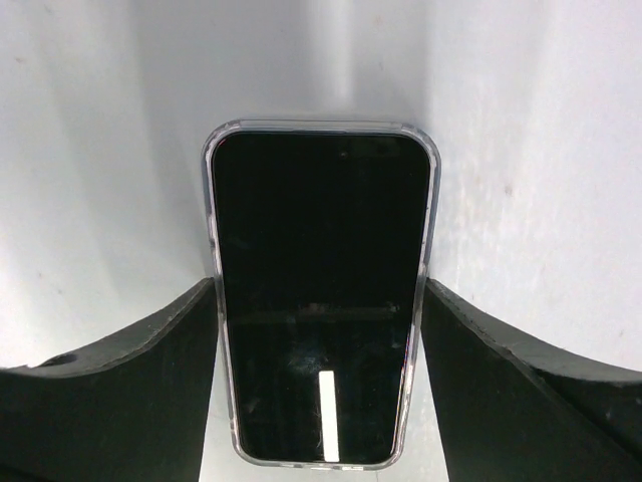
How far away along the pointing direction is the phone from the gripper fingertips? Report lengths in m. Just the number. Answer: 0.010
